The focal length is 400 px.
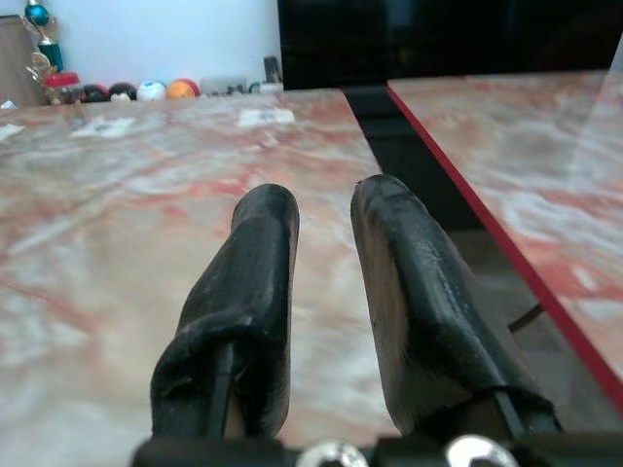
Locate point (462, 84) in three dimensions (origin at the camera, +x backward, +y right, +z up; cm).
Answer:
(-87.4, 34.0, 32.6)

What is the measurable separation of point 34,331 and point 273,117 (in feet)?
1.78

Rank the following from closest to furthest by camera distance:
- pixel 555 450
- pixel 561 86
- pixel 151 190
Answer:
1. pixel 555 450
2. pixel 151 190
3. pixel 561 86

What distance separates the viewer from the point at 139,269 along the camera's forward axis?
337 millimetres

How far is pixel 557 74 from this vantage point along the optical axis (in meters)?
0.92

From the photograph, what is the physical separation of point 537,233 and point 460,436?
0.32 m

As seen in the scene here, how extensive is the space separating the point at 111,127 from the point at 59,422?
0.63 metres

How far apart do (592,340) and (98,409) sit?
0.982 ft

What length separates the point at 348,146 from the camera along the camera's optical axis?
574 millimetres

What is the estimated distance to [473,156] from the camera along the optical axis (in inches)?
19.35

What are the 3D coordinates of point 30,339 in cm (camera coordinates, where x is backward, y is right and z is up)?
(-27.4, -19.6, -7.6)

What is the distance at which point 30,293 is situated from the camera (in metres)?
0.32

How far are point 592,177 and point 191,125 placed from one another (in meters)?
0.60

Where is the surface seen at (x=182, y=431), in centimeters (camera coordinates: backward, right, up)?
(-6.3, -2.1, -3.2)

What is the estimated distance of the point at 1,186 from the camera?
0.51 m

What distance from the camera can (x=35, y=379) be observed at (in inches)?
9.62

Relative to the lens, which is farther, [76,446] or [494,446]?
[76,446]

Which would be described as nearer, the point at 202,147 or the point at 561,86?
the point at 202,147

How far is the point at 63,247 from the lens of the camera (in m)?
0.37

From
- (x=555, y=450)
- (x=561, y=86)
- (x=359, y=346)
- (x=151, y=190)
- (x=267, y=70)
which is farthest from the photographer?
(x=267, y=70)

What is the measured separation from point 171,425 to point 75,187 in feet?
1.69

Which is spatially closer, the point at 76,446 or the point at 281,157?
the point at 76,446

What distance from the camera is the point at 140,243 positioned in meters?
0.37
